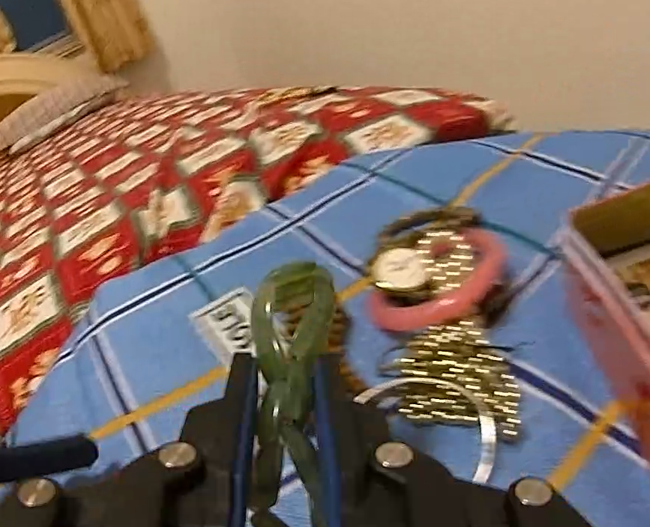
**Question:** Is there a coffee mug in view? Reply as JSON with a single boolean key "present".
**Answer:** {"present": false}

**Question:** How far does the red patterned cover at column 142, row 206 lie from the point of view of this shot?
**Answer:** 0.450 m

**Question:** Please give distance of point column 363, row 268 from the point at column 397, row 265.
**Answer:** 0.032 m

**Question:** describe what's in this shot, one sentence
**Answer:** A black gripper holds a twisted translucent green item over a blue striped cloth with a watch, bangles and other jewellery-like items on it, next to a bed with a red patterned cover.

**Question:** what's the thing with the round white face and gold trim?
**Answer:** looks like a watch

